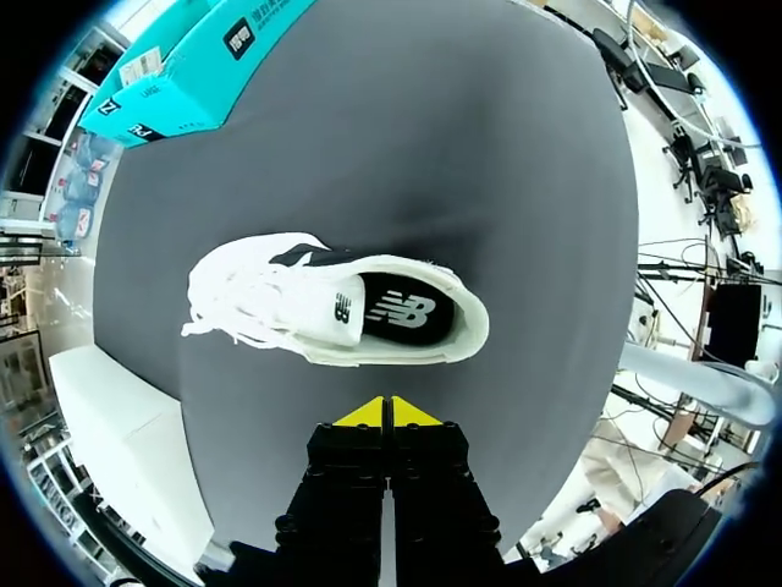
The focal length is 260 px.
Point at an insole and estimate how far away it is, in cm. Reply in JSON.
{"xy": [408, 312], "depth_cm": 23.5}
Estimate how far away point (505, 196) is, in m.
0.27
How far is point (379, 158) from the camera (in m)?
0.26
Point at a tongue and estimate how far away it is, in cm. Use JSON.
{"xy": [324, 312], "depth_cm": 18.5}
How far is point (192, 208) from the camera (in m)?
0.25
